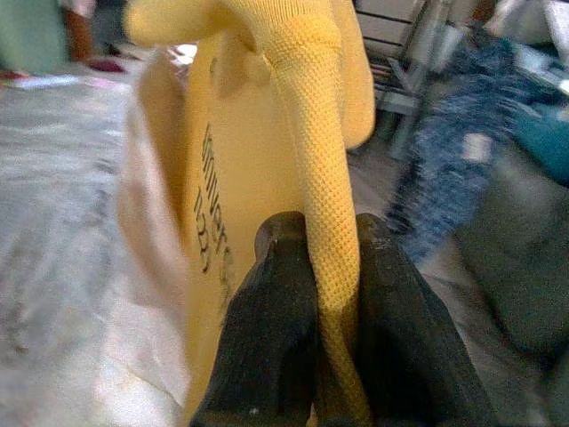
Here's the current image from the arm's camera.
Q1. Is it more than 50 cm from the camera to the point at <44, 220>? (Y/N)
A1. Y

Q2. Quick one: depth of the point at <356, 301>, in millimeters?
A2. 67

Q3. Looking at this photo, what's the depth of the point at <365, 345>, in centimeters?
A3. 6.2

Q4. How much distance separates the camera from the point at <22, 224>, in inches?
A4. 41.0

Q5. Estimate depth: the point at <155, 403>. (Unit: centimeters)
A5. 73.9

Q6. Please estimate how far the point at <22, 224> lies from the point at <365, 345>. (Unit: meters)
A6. 1.242

